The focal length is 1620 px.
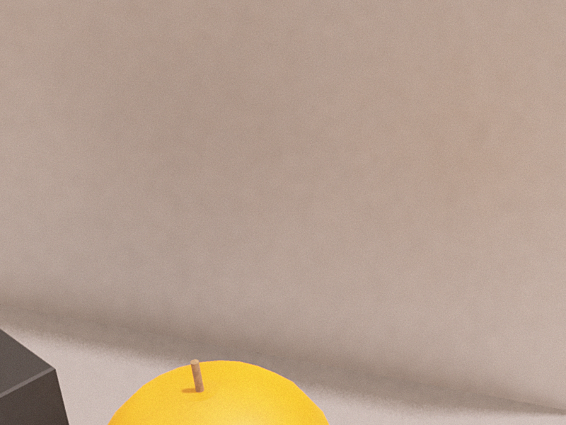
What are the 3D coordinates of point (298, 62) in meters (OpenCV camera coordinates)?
(0.005, -0.051, 0.547)

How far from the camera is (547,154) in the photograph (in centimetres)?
51.8

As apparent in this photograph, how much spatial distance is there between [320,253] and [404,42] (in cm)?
9.6

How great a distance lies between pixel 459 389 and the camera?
0.585m

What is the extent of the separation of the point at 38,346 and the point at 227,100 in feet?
0.476

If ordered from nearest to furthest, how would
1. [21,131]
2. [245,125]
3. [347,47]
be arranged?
[347,47] < [245,125] < [21,131]

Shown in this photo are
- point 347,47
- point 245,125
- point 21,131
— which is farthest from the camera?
point 21,131

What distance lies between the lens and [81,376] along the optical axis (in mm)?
626

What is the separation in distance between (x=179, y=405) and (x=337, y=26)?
0.458 ft

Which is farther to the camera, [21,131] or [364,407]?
[21,131]

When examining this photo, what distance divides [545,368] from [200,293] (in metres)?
0.139

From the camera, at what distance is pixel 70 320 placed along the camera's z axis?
663 mm

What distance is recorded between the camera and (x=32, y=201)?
642mm

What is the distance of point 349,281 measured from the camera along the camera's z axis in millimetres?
584

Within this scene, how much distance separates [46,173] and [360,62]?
0.156 m

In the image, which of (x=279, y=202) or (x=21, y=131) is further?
(x=21, y=131)

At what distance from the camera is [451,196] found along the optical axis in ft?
1.786

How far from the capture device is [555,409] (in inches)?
22.33

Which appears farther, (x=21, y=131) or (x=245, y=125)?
(x=21, y=131)

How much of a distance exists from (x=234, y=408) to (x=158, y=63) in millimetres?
155

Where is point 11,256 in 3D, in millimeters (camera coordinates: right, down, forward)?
(-111, 18, 664)

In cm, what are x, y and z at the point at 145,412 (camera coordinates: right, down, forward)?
(-4.1, 5.9, 47.8)

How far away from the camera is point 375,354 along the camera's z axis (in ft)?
1.954
